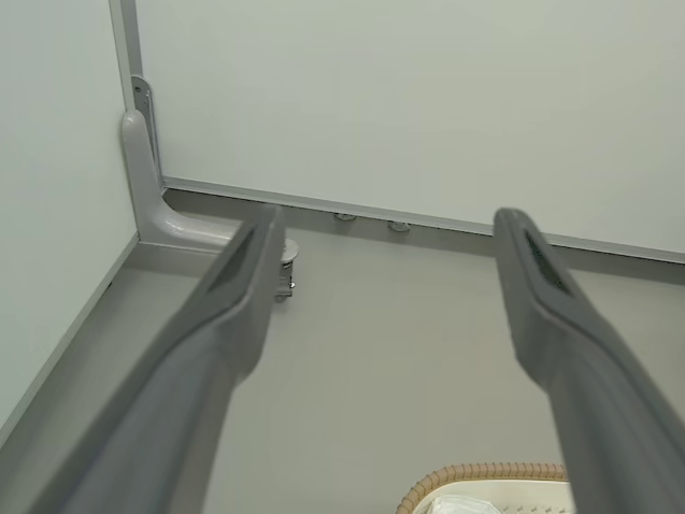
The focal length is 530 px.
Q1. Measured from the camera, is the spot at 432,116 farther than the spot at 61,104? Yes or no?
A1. yes

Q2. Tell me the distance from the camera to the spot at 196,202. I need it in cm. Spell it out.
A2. ninety-two centimetres

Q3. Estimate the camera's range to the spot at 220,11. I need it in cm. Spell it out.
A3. sixty-nine centimetres

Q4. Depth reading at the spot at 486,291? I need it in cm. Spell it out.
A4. eighty-four centimetres

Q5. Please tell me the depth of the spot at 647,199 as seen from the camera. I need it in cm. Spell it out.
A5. seventy-eight centimetres

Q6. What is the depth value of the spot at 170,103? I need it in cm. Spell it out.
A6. seventy-nine centimetres

